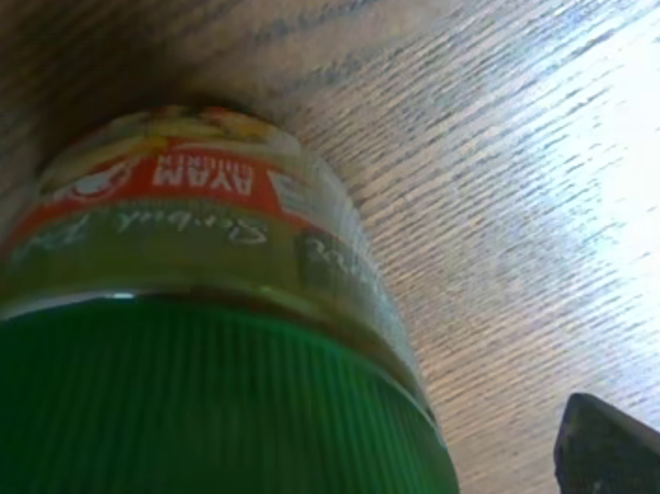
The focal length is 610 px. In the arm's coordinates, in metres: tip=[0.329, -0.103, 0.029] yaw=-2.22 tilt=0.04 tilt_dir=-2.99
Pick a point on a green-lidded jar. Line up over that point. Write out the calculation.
Green-lidded jar: pixel (161, 392)
Spot straight below the gripper: (243, 288)
Error right in the picture ≈ -0.007 m
Error up in the picture ≈ 0.039 m (measured in the arm's xy plane; from this camera angle, the point appears below the landing spot)
Picture right, in the arm's axes = (cos(yaw), sin(yaw)) = (cos(-2.22), sin(-2.22)) = (-0.605, -0.797)
Picture up, in the arm's axes = (-sin(yaw), cos(yaw)) = (0.797, -0.605)
Move = error right * picture right + error up * picture up = -0.007 * (-0.605, -0.797) + 0.039 * (0.797, -0.605) = (0.035, -0.018) m
New position = tip + move = (0.329, -0.103) + (0.035, -0.018) = (0.364, -0.121) m
Distance to move = sqrt(0.035^2 + (-0.018)^2) = 0.039 m
Lined up before moving (within 0.02 m)? 0.039 >= 0.02, so no
